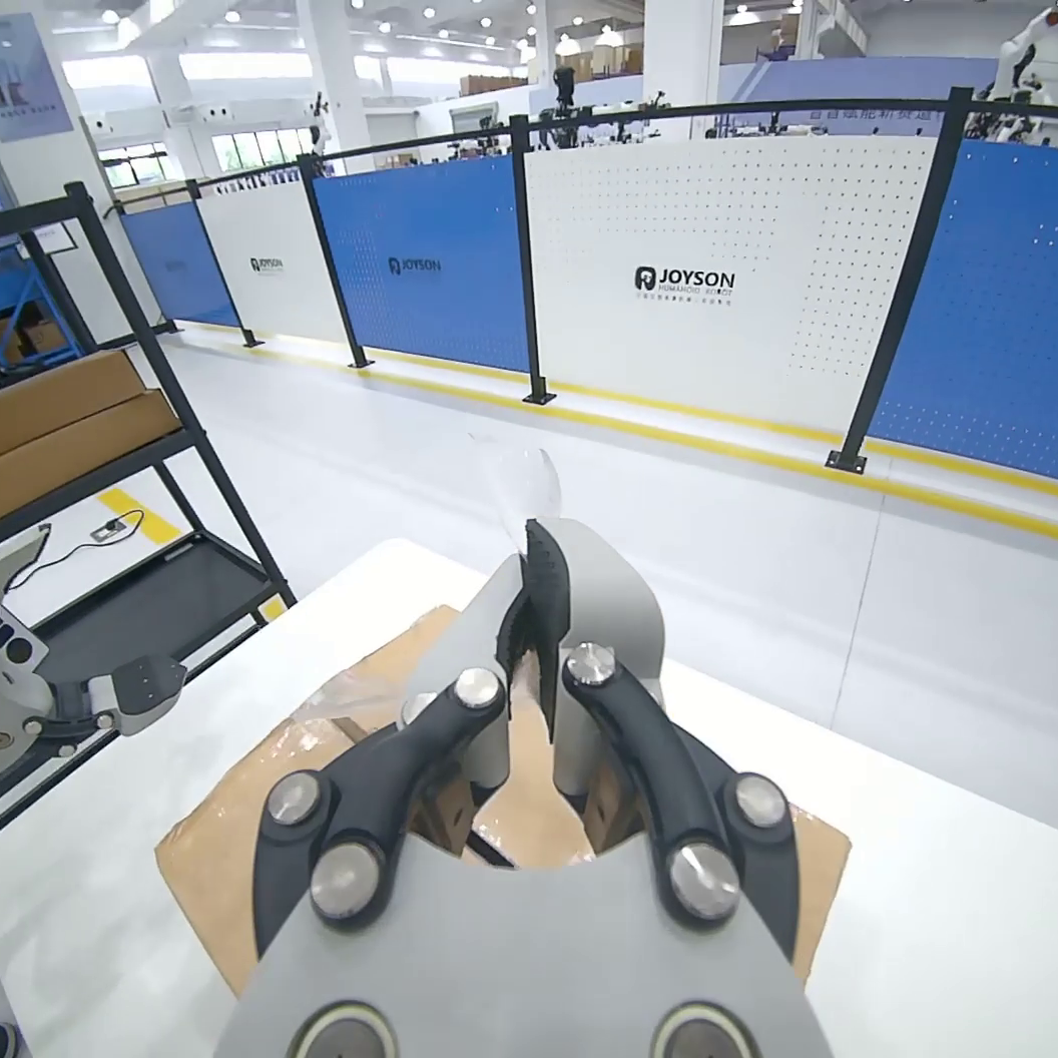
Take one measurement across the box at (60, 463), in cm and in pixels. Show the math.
Actual span ≈ 6.4 cm
Edge pixels: (46, 434), (69, 480)
Span in pixels = √((69 - 46)² + (480 - 434)²) = 51 px
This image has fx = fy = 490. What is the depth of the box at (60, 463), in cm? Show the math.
Depth = focal length × actual span / span in pixels = 490 × 6.4 / 51 = 61.5 cm
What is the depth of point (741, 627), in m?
1.318
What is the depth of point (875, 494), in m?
1.750
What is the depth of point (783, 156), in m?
1.509
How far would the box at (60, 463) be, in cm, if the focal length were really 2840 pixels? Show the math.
Depth = focal length × actual span / span in pixels = 2840 × 6.4 / 51 = 356.4 cm
